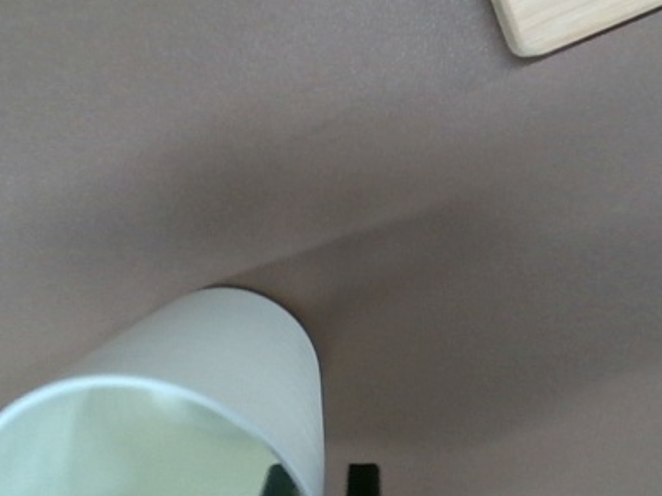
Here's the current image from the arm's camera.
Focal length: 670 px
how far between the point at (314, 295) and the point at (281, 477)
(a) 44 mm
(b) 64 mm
b
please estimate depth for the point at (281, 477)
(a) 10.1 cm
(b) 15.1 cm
b
